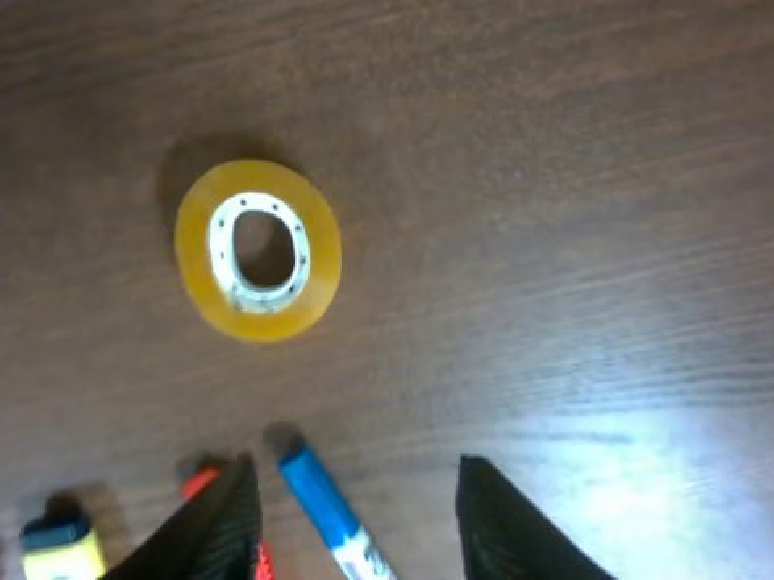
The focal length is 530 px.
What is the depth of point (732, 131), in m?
0.179
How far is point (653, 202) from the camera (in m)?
0.183
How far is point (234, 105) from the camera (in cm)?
17.3
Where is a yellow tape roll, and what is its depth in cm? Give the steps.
Location: (260, 313)
Edge pixels: (258, 160), (258, 340)
Size in pixels = 340 - 160 = 180 px
Physical size ≈ 5.7 cm
Depth = focal length × physical size / size in pixels = 530 × 5.7 / 180 = 16.8 cm
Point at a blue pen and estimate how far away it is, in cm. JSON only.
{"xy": [342, 532], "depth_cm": 19.1}
